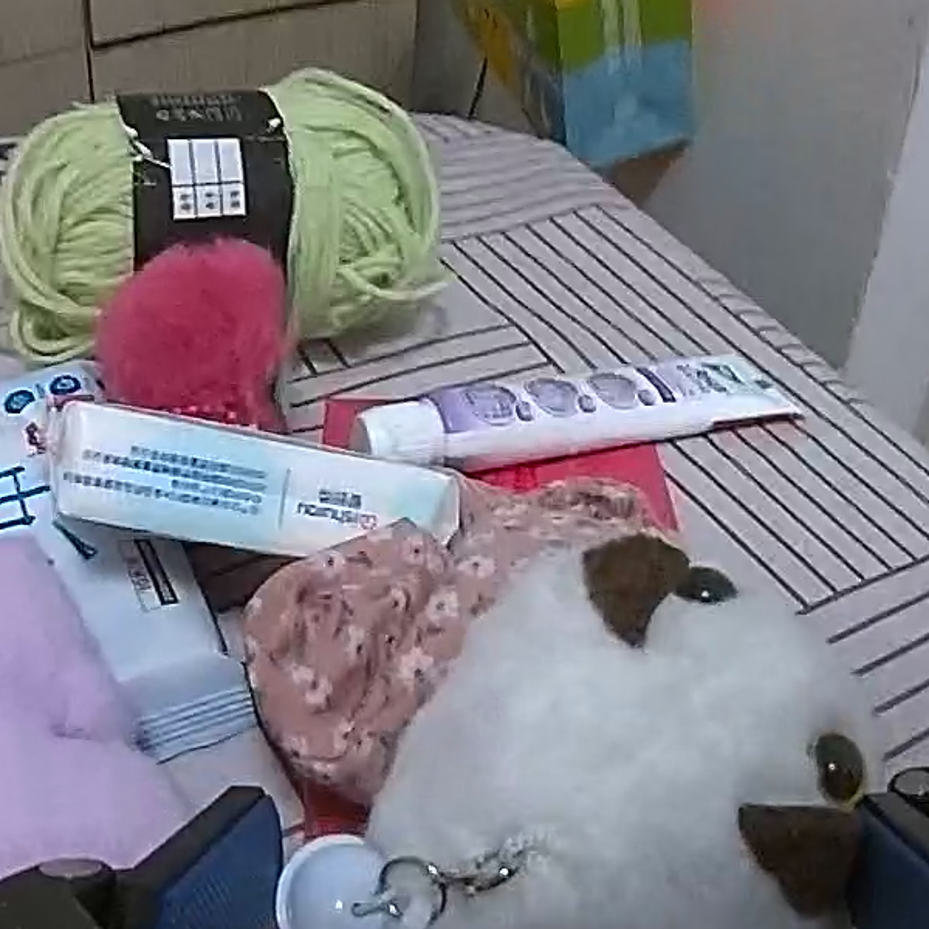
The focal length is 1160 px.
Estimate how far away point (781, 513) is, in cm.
29.7
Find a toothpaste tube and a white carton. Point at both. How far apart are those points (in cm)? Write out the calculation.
Toothpaste tube: at (589, 403), depth: about 30.0 cm
White carton: at (248, 496), depth: about 21.1 cm
Offset in the image plane: about 7.2 cm
Depth offset = 30.0 - 21.1 = 8.9 cm
Straight-line distance = sqrt(offset in the image plane^2 + depth offset^2) = sqrt(7.2^2 + 8.9^2) = 11.4 cm
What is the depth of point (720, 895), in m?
0.13
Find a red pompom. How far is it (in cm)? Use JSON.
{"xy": [194, 333], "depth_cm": 23.8}
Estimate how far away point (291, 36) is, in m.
1.03
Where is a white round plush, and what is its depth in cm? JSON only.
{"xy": [620, 813], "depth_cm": 12.9}
